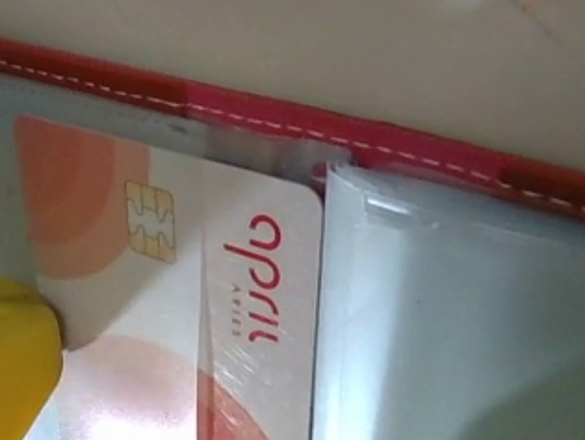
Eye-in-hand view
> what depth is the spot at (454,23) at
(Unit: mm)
79 mm
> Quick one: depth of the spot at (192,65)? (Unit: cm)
9.9 cm
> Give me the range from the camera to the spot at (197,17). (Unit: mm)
95 mm
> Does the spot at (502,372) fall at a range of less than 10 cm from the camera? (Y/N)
Y
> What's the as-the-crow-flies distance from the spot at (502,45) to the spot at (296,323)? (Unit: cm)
4.5 cm
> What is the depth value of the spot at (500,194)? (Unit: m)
0.082 m
